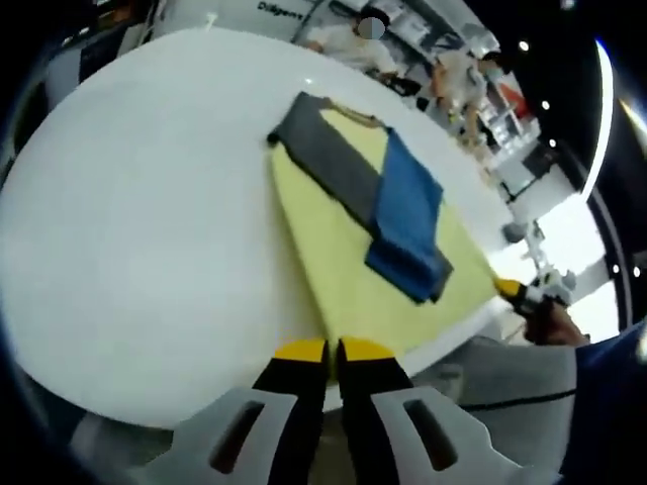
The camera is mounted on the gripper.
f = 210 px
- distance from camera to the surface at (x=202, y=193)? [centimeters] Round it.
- Approximately 13 centimeters.
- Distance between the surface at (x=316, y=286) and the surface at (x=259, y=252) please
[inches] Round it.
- Approximately 2 inches.
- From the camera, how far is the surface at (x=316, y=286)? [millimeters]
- Approximately 151 millimeters.
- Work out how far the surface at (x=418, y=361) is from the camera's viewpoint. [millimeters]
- Approximately 170 millimeters.
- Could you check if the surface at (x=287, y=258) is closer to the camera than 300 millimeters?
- Yes.
